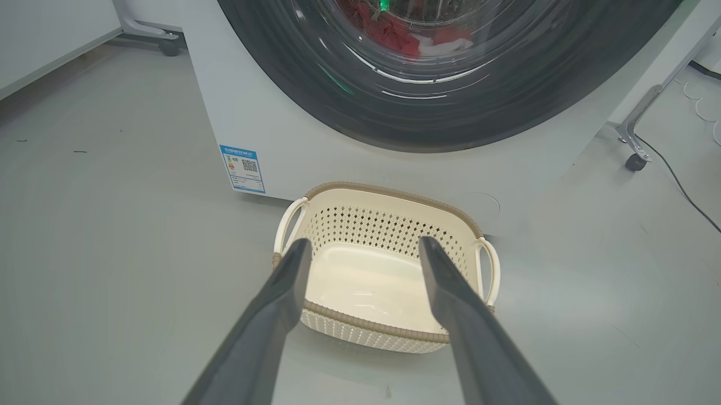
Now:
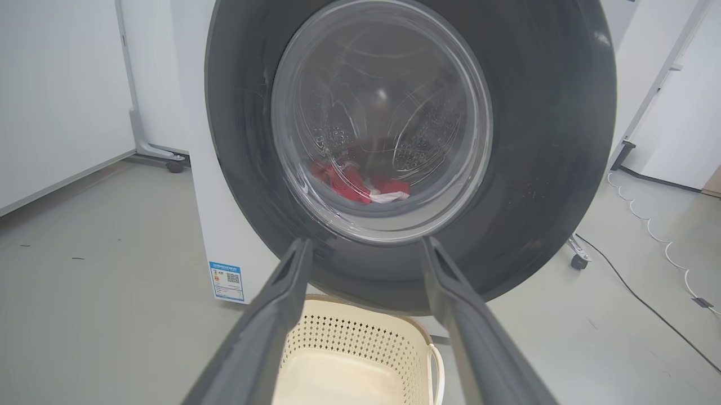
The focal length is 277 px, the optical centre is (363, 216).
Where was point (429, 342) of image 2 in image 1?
[479, 235]
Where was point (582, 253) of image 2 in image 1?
[642, 153]
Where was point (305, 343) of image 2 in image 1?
[335, 237]
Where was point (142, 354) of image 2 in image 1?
[163, 246]
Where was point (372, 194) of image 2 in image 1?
[422, 46]
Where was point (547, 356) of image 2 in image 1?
[593, 257]
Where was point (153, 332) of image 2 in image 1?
[171, 225]
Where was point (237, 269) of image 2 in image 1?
[253, 154]
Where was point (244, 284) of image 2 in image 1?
[263, 174]
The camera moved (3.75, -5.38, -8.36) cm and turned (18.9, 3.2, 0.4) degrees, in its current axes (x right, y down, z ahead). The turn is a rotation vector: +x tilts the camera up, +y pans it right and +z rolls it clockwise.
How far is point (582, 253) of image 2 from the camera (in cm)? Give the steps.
In image 1: (642, 153)
Lens distortion: too large to triangulate
Depth ≈ 100.2 cm
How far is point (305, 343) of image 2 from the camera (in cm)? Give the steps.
In image 1: (335, 237)
Lens distortion: small
With the camera's turn undone = (335, 237) rotated by (-18.9, -3.2, -0.4) degrees = (317, 336)
Disparity in x = 317 − 305 = 12 px
Pixels from centre = 317 − 363 = -46 px
Depth = (focal length × move right − pixels from centre × move ahead) ÷ disparity = (277 × 3.75 − (-46) × (-8.36)) ÷ 12 = (1038.75 − 384.56) ÷ 12 = 654.19 ÷ 12 = 54.5 cm
